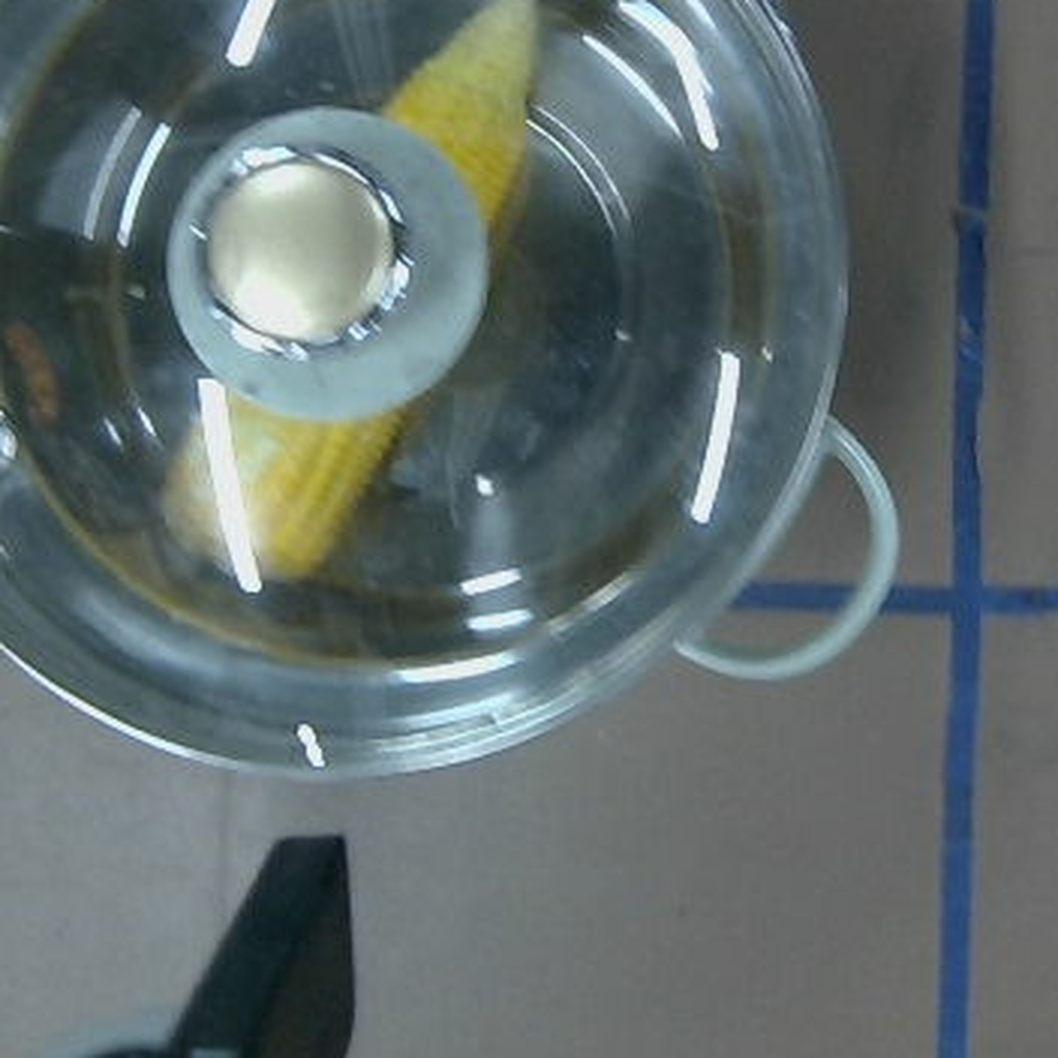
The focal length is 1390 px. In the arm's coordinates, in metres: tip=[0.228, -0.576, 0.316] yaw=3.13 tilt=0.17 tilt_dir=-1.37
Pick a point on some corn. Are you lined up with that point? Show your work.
Corn: at (305, 470)
Going straight down, the gripper lands at: (708, 648)
Offset right in the picture ≈ -0.111 m
Offset up in the picture ≈ 0.048 m
Picture right, in the arm's axes = (cos(yaw), sin(yaw)) = (cos(3.13), sin(3.13)) = (-1.000, 0.012)
Picture up, in the arm's axes = (-sin(yaw), cos(yaw)) = (-0.012, -1.000)
Move = offset right × picture right + offset up × picture up = -0.111 × (-1.000, 0.012) + 0.048 × (-0.012, -1.000) = (0.110, -0.049) m
New position = tip + move = (0.228, -0.576) + (0.110, -0.049) = (0.338, -0.625) m
Distance to move = √(0.110² + (-0.049)²) = 0.120 m
Lined up (within 0.02 m)? 0.120 ≥ 0.02, so no
